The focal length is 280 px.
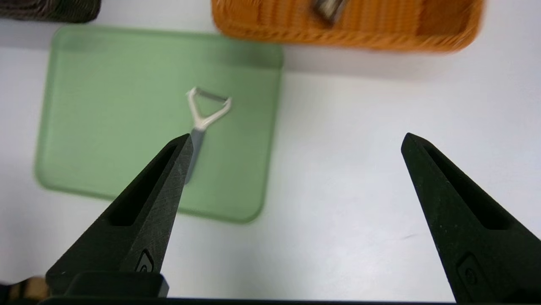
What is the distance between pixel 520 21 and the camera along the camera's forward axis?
0.361 metres

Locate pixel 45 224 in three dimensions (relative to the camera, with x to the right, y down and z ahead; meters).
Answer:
(-0.369, 0.114, 0.442)

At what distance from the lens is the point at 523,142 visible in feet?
1.155

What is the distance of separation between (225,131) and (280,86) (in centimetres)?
10.4

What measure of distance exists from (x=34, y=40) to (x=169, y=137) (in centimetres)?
29.6

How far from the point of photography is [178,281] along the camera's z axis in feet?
1.335

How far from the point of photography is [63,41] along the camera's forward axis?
1.467 ft

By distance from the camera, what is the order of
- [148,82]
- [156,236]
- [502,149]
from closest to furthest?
[156,236], [502,149], [148,82]

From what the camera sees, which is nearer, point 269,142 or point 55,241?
point 269,142

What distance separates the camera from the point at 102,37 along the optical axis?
43.7 centimetres

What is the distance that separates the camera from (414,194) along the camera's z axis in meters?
0.367

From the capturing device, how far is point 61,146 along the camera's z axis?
0.442m

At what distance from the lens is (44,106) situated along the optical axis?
0.450 metres

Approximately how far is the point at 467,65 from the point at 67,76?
23.75 inches

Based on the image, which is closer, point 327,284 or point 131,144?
point 327,284

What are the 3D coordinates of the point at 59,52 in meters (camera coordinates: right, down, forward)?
(-0.352, -0.168, 0.448)

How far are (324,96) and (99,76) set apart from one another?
14.01 inches

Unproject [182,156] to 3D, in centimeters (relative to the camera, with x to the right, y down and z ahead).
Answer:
(-3.4, 0.1, 10.4)

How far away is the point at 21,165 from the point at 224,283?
39.0 cm

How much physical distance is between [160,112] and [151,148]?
0.186 ft

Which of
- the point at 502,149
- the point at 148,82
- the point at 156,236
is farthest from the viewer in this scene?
the point at 148,82

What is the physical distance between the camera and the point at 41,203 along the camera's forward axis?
44.4 centimetres

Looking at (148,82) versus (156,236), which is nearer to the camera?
(156,236)
